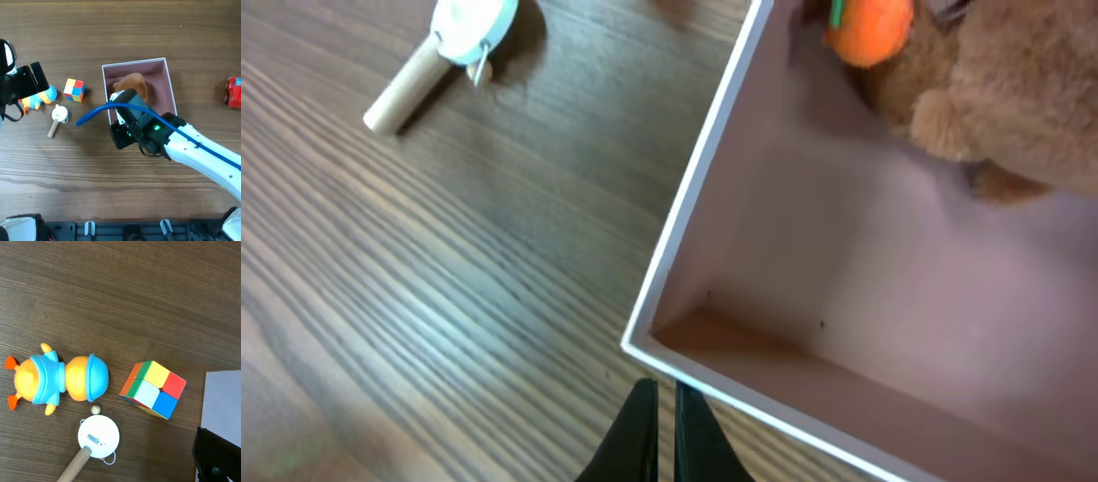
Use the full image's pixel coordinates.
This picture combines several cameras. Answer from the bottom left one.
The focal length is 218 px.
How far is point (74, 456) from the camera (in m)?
0.269
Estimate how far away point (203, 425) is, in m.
0.301
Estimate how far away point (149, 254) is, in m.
0.313
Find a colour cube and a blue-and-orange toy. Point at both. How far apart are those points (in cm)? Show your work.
Colour cube: at (152, 389), depth: about 24.2 cm
Blue-and-orange toy: at (57, 378), depth: about 23.5 cm
Difference across the image: about 10.6 cm
Depth difference = 24.2 - 23.5 = 0.7 cm
Total distance = sqrt(difference across the image^2 + depth difference^2) = sqrt(10.6^2 + 0.7^2) = 10.6 cm
